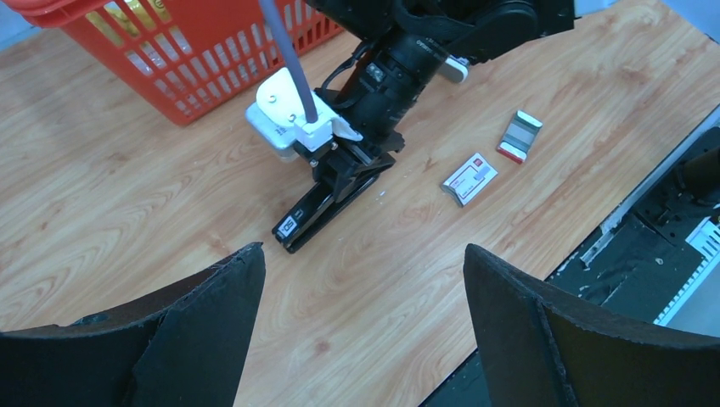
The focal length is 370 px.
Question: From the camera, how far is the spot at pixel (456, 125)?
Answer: roughly 50.8 centimetres

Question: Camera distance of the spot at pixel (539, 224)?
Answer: roughly 47.1 centimetres

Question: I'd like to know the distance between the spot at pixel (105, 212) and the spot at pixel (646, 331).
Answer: roughly 52.9 centimetres

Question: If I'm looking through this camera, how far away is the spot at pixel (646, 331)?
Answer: roughly 6.8 centimetres

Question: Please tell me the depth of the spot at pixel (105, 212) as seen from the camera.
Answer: roughly 44.5 centimetres

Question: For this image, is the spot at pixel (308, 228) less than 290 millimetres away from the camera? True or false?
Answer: false

